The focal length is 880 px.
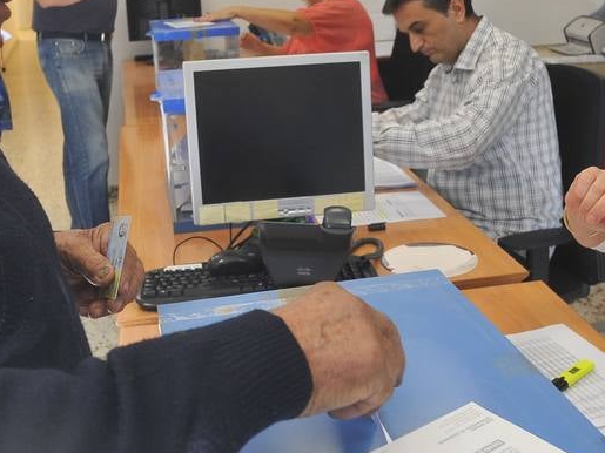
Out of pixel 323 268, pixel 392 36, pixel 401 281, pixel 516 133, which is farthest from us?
pixel 392 36

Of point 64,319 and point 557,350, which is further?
point 557,350

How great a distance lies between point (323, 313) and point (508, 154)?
1.85m

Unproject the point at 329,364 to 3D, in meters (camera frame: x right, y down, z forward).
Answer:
(0.02, 0.10, 0.67)

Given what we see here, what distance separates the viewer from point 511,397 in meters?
0.83

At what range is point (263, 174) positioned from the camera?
77.1 inches

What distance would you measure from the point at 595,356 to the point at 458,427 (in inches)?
28.7

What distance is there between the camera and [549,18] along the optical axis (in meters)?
5.09

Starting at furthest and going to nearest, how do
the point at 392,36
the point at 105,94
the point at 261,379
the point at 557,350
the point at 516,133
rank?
the point at 392,36, the point at 105,94, the point at 516,133, the point at 557,350, the point at 261,379

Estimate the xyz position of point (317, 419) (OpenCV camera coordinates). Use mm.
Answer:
(14, 170, 790)

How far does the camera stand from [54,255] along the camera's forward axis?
858 mm

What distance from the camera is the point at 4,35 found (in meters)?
1.01

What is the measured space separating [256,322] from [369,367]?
10cm

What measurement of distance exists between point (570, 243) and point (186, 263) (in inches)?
42.0

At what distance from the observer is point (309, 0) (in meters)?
4.47

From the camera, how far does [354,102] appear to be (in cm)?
193

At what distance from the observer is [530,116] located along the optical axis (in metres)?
2.40

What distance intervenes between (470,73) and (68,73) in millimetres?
2079

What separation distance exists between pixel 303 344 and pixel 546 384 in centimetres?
30

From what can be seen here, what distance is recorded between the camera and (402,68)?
4.43m

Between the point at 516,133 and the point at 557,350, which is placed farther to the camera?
the point at 516,133

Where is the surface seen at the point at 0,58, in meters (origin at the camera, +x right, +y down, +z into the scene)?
(-3.06, -1.72, 8.83)
